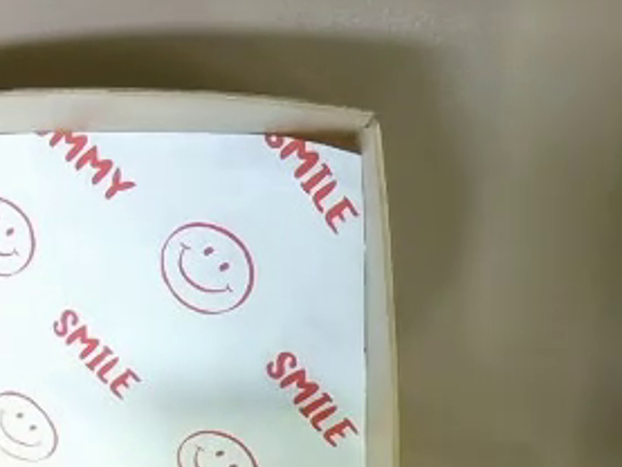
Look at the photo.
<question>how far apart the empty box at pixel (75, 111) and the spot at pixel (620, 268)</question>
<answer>9.3 centimeters</answer>
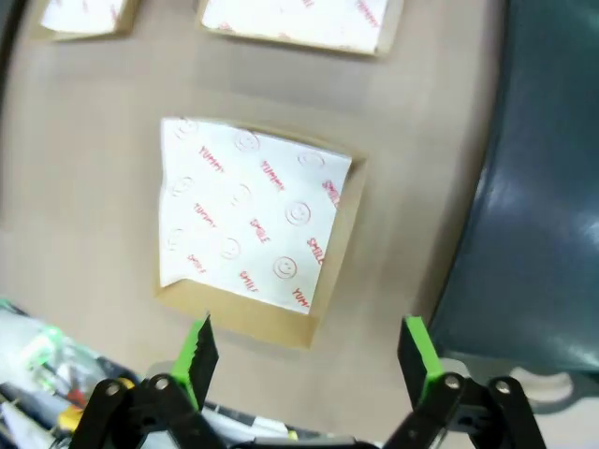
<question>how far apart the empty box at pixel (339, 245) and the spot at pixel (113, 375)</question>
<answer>49.7 centimeters</answer>
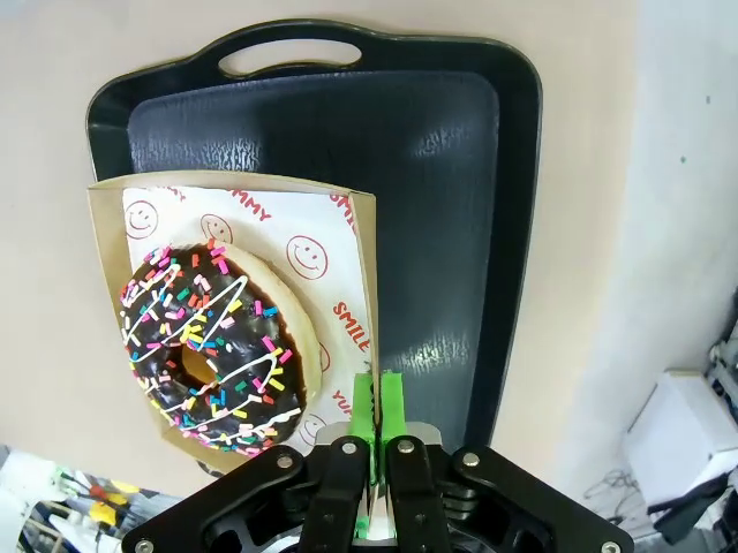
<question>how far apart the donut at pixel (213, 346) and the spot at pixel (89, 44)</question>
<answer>24.6 centimeters</answer>
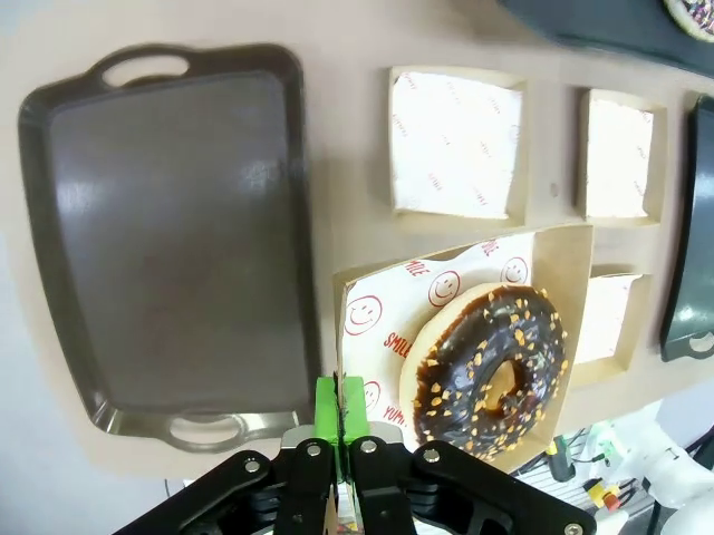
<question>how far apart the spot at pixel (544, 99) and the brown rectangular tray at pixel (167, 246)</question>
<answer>40.1 centimeters</answer>
